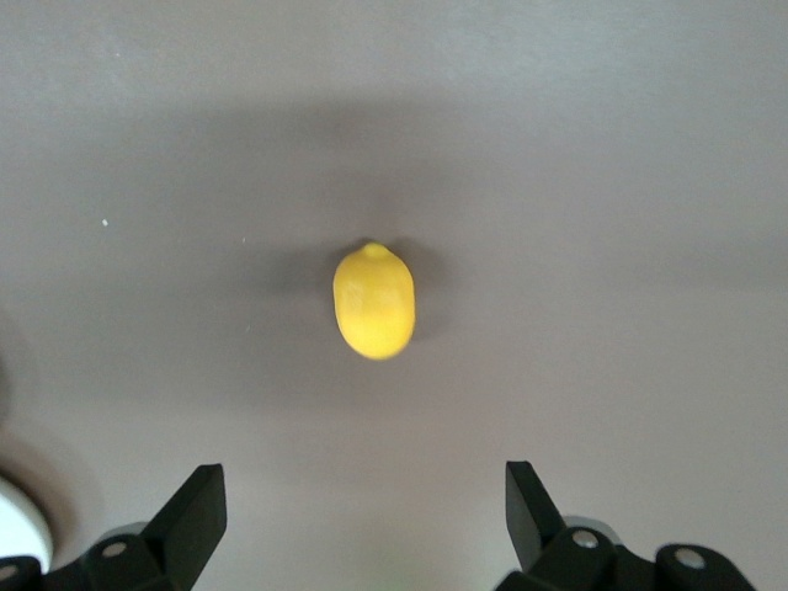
**Work out how long the yellow fruit at (373, 282) is.**
Looks like 0.09 m.

**How wide does the yellow fruit at (373, 282) measure?**
I'd say 0.06 m.

**Say the depth of the yellow fruit at (373, 282).**
The camera is 0.34 m from the yellow fruit at (373, 282).

